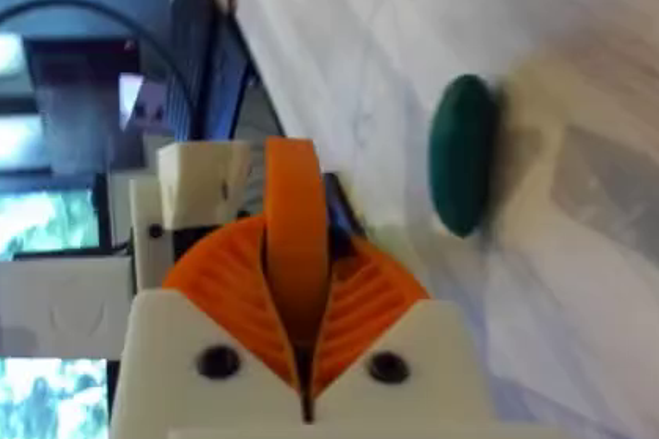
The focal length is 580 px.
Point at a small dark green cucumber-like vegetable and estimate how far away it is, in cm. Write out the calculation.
Pixel: (463, 154)
Endpoints: (455, 234), (468, 75)
Span in the image = √((468 − 455)² + (234 − 75)²) = 160 px
Actual span ≈ 8.9 cm
Distance from the camera = focal length × actual span / span in the image = 580 × 8.9 / 160 = 32.3 cm
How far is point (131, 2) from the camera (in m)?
3.03
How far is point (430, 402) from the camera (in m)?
0.12
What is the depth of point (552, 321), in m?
0.29
